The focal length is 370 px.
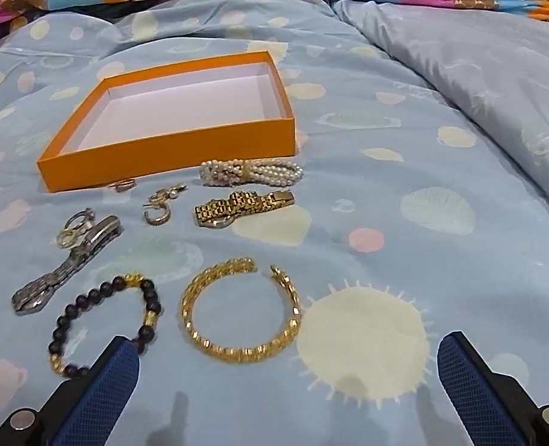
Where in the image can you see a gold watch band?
(239, 204)

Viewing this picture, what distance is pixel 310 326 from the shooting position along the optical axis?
16.9 centimetres

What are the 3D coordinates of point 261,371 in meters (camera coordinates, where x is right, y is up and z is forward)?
(-0.006, -0.064, 0.154)

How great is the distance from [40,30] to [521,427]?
849 millimetres

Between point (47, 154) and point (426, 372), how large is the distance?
0.31 metres

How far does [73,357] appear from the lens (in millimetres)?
161

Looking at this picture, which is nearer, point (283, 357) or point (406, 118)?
point (283, 357)

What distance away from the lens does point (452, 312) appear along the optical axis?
0.17m

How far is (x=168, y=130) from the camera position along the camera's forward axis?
1.100 feet

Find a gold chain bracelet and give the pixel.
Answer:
(226, 350)

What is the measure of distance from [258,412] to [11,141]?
0.45 meters

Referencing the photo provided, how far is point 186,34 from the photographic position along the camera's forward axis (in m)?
0.54

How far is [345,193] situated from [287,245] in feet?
0.19

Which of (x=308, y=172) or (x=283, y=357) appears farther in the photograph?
(x=308, y=172)

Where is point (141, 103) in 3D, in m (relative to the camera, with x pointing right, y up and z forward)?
(-0.154, 0.139, 0.397)

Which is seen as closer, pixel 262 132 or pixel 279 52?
pixel 262 132

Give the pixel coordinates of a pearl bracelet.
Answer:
[250,172]

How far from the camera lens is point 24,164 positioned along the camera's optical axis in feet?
1.07

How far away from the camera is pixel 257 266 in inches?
7.86

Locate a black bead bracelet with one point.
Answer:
[151,298]

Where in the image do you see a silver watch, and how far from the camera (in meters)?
[47, 287], 0.196 meters

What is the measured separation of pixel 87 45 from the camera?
590 mm

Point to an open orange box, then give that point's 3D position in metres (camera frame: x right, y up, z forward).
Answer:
(167, 157), at (-0.079, 0.048, 0.266)
